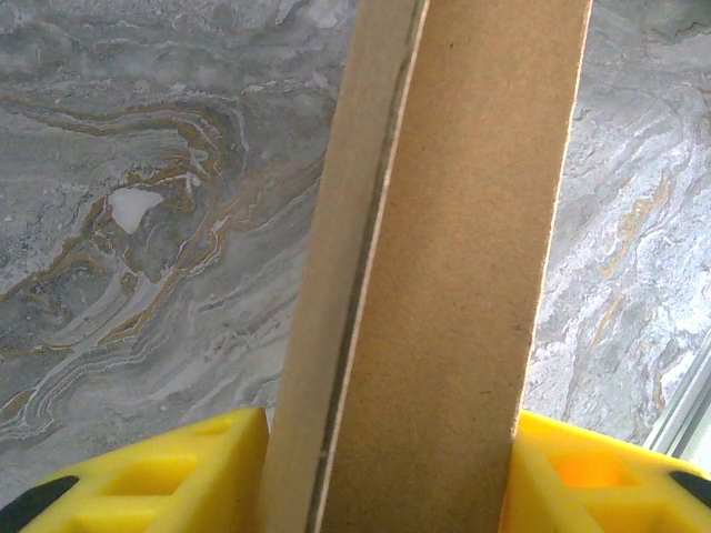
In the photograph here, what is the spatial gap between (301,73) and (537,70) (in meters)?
0.158

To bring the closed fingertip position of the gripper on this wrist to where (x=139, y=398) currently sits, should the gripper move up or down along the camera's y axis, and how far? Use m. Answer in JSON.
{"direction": "down", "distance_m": 0.022}

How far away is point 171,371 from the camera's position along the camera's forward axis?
0.630 feet

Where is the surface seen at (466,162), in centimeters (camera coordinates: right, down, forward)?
(1.7, -1.7, 7.2)

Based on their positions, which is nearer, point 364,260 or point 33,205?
point 364,260

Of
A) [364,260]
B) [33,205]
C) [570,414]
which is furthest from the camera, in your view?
[570,414]

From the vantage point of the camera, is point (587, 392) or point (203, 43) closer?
point (203, 43)

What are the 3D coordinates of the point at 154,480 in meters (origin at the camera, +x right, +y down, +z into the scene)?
(-0.034, 0.036, 0.072)

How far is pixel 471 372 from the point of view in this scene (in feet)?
0.233

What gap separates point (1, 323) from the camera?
6.99 inches

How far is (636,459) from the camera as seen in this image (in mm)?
66

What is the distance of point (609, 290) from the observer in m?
0.246

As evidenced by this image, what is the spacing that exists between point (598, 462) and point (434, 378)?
30mm

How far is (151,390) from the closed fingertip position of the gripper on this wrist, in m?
0.136

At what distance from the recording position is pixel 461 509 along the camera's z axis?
0.070 metres

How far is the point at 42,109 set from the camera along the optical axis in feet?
0.600

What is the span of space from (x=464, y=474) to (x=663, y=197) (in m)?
0.260

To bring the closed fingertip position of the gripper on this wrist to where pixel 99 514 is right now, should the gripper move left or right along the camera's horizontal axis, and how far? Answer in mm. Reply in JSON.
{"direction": "left", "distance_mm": 37}

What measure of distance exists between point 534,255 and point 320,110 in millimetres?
164

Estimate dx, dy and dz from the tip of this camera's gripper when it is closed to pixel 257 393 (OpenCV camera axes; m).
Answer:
(-0.049, 0.023, 0.107)

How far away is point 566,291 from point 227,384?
0.183 metres

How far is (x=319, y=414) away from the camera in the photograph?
2.66 inches

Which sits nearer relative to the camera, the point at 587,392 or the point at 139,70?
the point at 139,70

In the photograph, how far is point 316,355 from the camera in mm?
74

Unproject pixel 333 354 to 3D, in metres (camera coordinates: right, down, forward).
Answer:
(-0.004, 0.014, 0.068)

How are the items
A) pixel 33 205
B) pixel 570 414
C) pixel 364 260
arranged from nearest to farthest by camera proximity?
pixel 364 260
pixel 33 205
pixel 570 414

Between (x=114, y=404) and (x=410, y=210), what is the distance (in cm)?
17.6
